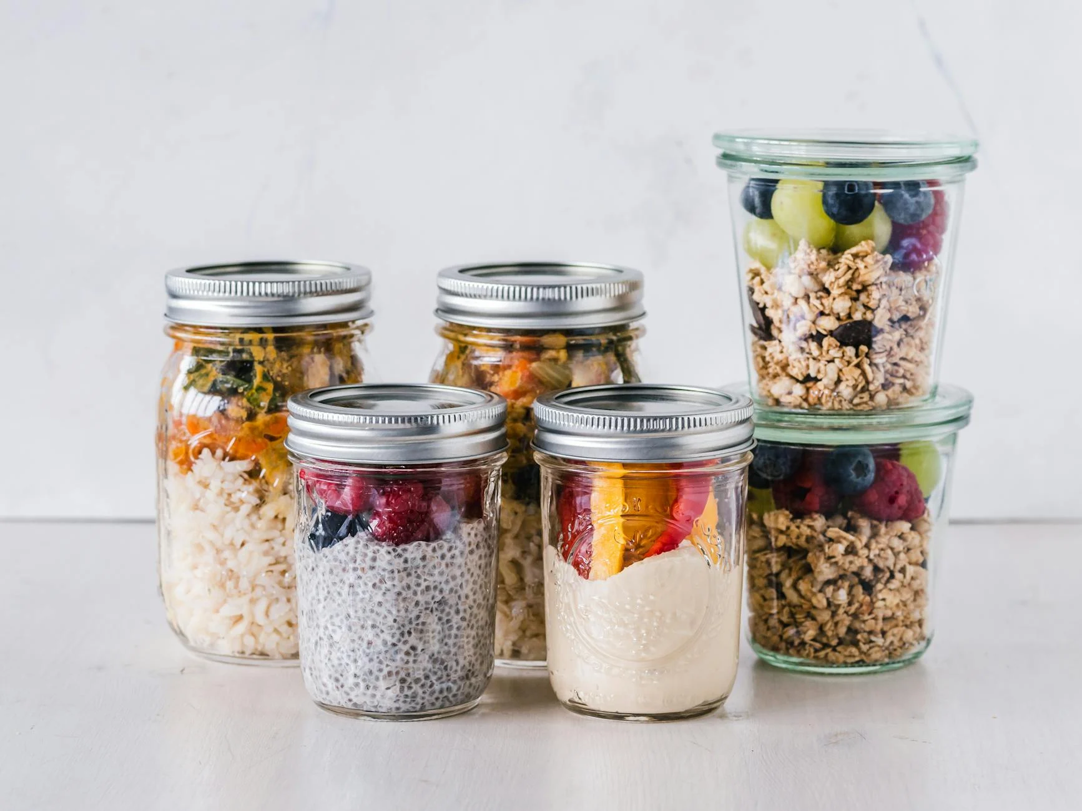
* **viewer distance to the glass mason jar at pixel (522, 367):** 79.1cm
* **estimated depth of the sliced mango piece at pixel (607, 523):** 74.1cm
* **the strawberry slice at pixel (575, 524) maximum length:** 3.3cm
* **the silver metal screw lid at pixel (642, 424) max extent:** 7.1cm
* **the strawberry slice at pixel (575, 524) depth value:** 74.8cm
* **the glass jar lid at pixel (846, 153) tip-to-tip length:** 9.0cm
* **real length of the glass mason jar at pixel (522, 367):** 14.2cm
